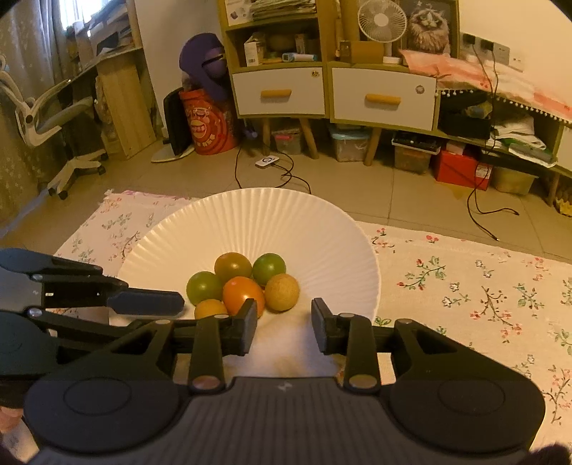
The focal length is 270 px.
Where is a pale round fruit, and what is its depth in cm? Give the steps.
Pixel: (282, 289)
Edge pixels: (278, 274), (285, 311)
Apparent size = sqrt((285 - 278)**2 + (311 - 274)**2) = 38 px
Physical size ~ 2.8 cm
Depth = focal length * physical size / apparent size = 270 * 2.8 / 38 = 19.9 cm
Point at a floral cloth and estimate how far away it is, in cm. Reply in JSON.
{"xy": [505, 304], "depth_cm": 17.1}
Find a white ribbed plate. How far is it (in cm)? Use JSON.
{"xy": [322, 246], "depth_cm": 22.0}
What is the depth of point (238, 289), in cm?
18.9
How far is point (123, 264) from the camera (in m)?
0.204
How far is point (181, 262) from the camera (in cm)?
23.2
